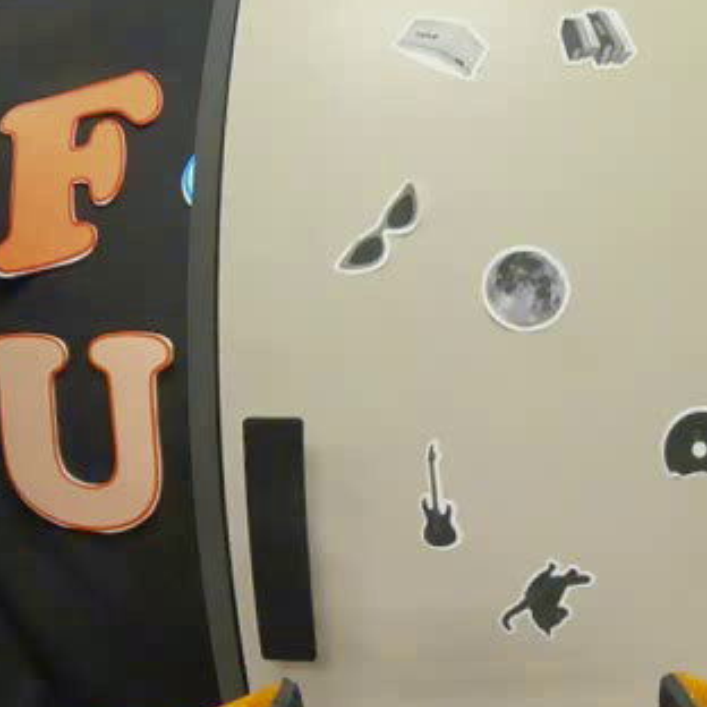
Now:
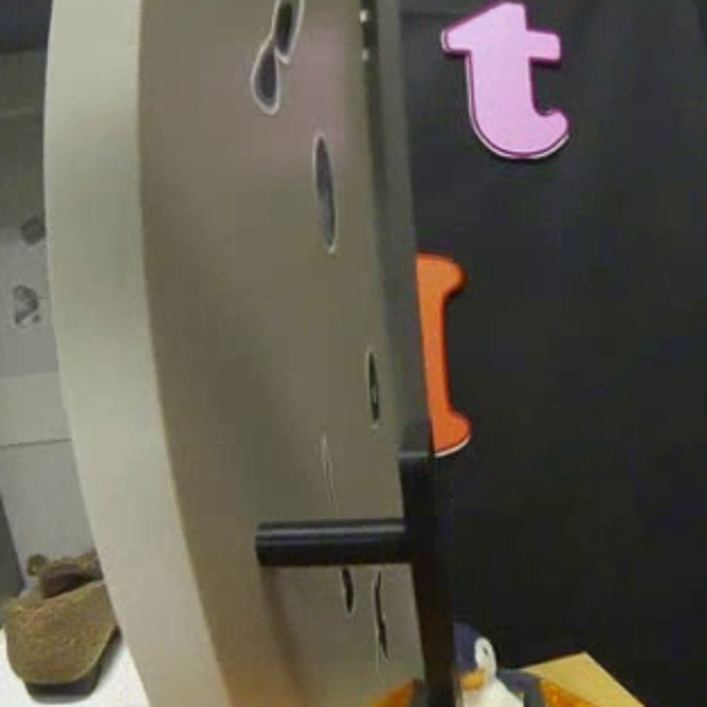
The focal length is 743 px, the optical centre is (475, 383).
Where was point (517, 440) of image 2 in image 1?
out of view
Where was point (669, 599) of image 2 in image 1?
out of view
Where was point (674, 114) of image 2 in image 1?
out of view
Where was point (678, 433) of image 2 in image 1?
out of view
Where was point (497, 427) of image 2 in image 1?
out of view
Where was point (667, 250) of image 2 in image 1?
out of view
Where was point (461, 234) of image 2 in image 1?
out of view
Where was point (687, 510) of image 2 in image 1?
out of view
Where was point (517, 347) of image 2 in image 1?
out of view
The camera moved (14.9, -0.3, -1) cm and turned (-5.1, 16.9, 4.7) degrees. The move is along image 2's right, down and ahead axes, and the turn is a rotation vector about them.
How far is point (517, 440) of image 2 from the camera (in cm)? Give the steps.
Same point in image 1: out of view, so can't triangulate
Depth by eye ≈ 107.1 cm
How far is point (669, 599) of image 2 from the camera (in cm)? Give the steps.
Same point in image 1: out of view, so can't triangulate
Depth by eye ≈ 116.5 cm
